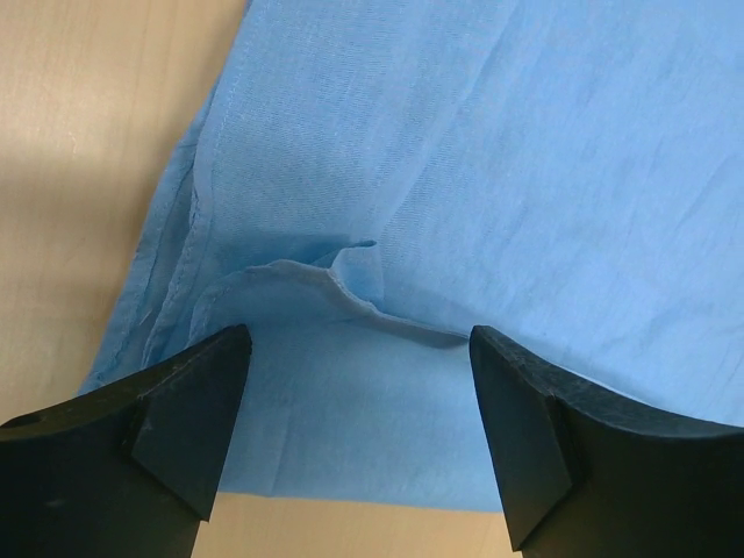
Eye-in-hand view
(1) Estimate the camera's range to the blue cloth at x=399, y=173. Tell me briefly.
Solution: That's 15.9 centimeters.
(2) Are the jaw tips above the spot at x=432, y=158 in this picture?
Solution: No.
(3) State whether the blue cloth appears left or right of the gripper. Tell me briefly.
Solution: Right!
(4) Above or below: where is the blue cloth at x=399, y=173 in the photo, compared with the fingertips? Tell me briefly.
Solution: In the photo, the blue cloth at x=399, y=173 is above the fingertips.
